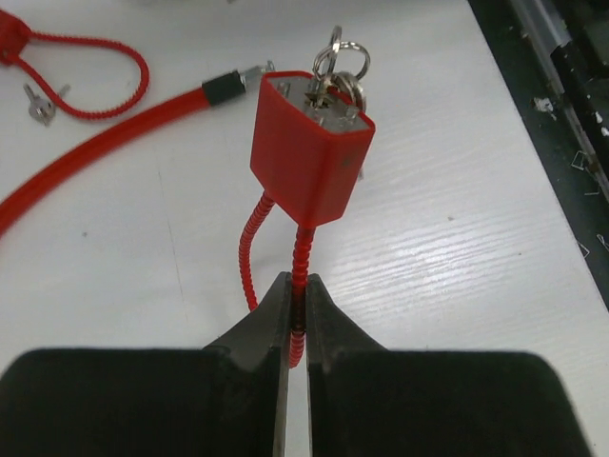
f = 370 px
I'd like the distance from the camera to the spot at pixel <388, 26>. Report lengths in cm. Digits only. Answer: 26.0
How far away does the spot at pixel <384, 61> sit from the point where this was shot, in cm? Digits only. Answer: 25.4
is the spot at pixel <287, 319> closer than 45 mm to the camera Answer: No.
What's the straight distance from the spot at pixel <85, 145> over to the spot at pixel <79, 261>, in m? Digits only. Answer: 0.076
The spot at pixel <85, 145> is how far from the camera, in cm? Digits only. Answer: 24.0
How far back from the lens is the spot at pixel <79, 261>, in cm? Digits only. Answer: 23.3
